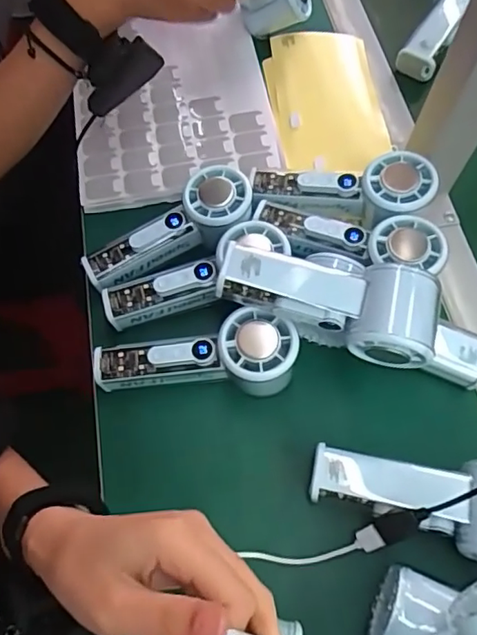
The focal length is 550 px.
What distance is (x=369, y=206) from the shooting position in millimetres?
468

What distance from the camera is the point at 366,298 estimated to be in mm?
386

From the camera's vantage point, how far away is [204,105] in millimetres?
548

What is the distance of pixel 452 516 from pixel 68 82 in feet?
1.43

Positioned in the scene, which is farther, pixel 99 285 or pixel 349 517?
pixel 99 285

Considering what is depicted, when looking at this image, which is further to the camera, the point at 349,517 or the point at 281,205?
the point at 281,205

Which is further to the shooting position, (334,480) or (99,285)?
(99,285)

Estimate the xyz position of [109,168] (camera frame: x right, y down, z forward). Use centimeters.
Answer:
(-12.6, -14.6, 51.8)

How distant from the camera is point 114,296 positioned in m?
0.44

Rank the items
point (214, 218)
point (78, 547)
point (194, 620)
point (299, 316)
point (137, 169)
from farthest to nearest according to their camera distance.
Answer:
point (137, 169)
point (214, 218)
point (299, 316)
point (78, 547)
point (194, 620)

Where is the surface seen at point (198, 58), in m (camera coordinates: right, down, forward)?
(-0.046, -0.294, 0.600)

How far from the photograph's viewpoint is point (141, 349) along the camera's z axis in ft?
1.37

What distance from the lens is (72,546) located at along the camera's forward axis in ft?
0.89

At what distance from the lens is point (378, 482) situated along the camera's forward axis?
389 millimetres

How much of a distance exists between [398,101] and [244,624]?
0.54 metres

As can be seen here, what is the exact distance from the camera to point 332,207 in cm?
48.3

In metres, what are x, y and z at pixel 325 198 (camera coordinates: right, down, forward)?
(0.074, -0.104, 0.475)

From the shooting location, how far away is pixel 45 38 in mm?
405

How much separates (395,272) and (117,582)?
0.26 meters

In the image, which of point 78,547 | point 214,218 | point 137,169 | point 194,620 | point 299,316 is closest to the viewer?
point 194,620

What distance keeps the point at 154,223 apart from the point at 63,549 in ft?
0.86

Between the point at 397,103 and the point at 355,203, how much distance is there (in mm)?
202

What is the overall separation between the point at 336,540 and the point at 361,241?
8.77 inches
